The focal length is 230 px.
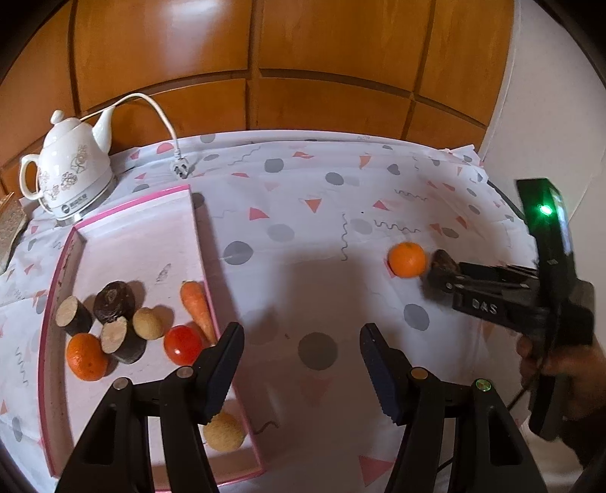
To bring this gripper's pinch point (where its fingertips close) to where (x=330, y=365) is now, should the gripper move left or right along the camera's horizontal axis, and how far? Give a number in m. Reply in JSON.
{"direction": "right", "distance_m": 0.023}

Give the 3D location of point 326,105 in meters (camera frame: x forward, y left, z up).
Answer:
(0.413, -0.055, 0.340)

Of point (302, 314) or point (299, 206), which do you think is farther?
point (299, 206)

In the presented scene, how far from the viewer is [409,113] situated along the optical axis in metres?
0.46

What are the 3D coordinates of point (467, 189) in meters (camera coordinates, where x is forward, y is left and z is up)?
(0.448, -0.412, 0.185)

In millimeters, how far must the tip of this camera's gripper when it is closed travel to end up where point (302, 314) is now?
63

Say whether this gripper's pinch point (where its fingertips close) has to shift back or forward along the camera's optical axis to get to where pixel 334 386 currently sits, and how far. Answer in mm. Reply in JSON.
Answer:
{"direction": "forward", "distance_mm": 23}

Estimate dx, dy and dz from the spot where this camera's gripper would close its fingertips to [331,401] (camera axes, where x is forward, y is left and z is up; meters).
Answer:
(0.015, -0.022, -0.063)

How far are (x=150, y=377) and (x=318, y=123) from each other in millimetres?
523

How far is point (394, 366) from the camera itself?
0.08m

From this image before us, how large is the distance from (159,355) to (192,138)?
39.7cm

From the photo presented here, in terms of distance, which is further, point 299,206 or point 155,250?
point 299,206

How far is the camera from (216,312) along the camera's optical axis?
0.18 m

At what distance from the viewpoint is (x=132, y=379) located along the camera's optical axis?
131mm

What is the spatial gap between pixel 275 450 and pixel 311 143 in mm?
487

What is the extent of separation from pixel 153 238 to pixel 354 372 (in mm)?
249

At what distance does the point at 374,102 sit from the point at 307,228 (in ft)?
1.31

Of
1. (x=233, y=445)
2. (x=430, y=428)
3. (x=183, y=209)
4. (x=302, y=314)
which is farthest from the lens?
(x=183, y=209)

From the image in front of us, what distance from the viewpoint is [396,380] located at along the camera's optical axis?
0.235 ft

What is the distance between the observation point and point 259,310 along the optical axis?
190mm

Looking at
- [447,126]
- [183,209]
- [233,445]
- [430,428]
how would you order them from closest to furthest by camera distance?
[430,428] → [233,445] → [183,209] → [447,126]

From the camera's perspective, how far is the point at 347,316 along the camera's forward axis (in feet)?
0.64

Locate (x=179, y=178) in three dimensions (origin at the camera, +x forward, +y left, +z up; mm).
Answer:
(328, 199, 140)

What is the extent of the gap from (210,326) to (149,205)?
19.4 centimetres

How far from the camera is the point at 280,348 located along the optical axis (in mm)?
170

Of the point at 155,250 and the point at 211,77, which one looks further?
the point at 211,77

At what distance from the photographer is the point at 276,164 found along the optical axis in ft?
1.12
